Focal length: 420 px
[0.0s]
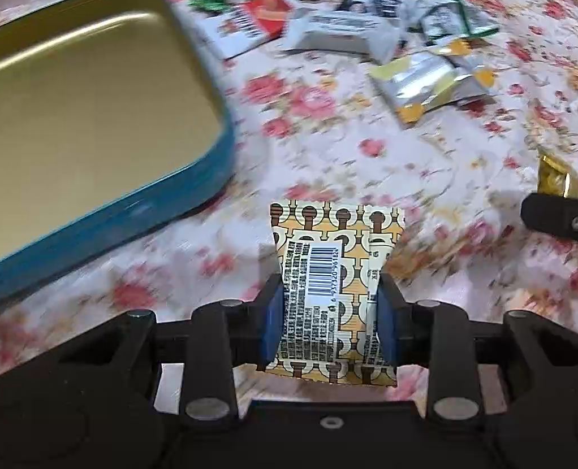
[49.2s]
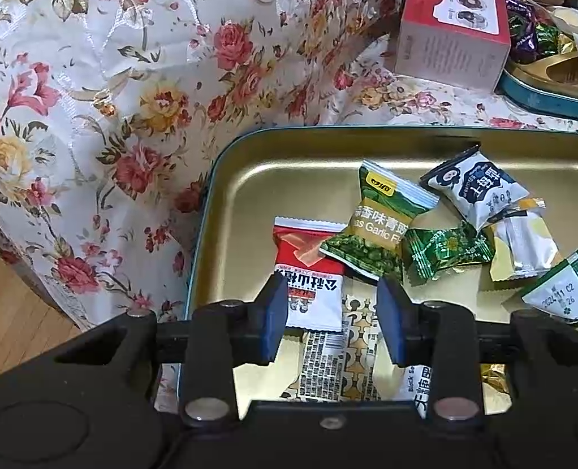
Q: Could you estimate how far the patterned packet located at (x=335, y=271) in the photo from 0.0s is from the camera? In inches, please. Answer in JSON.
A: {"result_in": 5.8}
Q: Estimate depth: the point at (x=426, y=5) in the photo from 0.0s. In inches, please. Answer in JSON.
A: {"result_in": 10.8}
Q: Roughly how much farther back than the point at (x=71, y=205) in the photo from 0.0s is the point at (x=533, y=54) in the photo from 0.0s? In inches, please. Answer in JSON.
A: {"result_in": 2.9}
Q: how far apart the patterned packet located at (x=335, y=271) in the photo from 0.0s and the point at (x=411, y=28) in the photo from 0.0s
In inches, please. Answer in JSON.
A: {"result_in": 9.5}
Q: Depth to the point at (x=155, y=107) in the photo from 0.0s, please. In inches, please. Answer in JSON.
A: {"result_in": 9.8}
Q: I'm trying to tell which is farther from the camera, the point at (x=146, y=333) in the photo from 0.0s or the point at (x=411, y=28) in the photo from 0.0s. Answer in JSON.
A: {"result": "point at (x=411, y=28) in the photo from 0.0s"}
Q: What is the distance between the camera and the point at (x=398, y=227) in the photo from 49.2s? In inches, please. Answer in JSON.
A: {"result_in": 9.4}
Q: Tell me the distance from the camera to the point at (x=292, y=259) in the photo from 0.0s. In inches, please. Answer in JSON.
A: {"result_in": 6.0}
